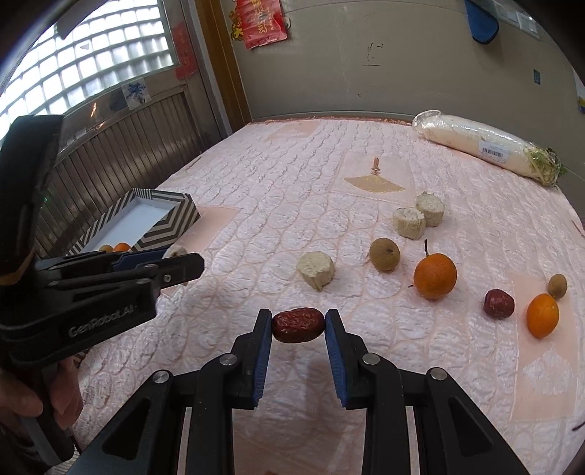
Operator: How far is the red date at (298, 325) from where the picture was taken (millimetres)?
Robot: The depth is 116 millimetres.
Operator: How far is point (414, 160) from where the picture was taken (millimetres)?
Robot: The depth is 279 millimetres.
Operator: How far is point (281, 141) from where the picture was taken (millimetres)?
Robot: The depth is 414 millimetres.
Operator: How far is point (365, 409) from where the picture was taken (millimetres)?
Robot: The depth is 106 millimetres.
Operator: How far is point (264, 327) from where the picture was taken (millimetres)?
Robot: The depth is 109 millimetres.
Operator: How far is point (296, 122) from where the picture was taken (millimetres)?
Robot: The depth is 511 millimetres.
